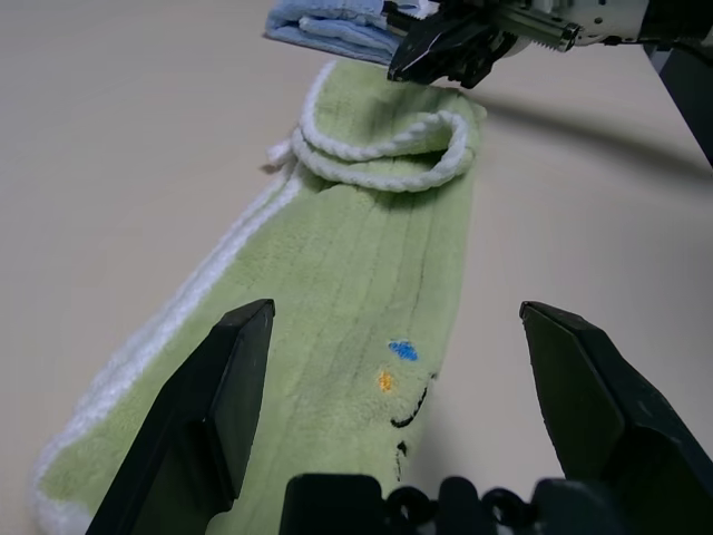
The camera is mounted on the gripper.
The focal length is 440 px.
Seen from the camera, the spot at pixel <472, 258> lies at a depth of 24.7cm.
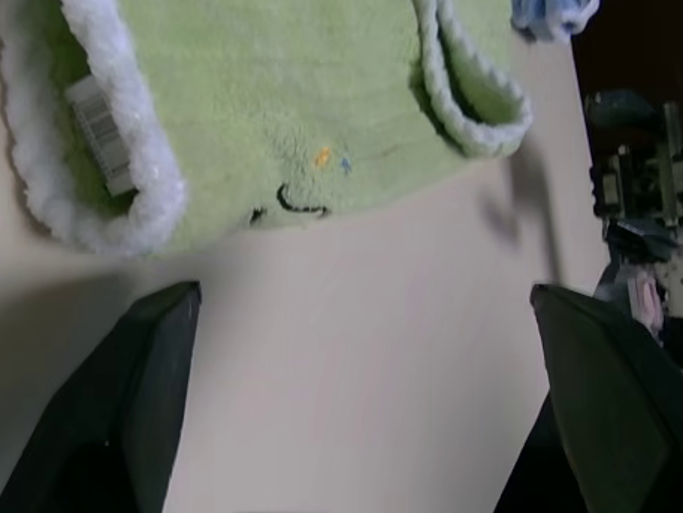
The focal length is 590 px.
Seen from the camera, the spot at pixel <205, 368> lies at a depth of 16.2cm.
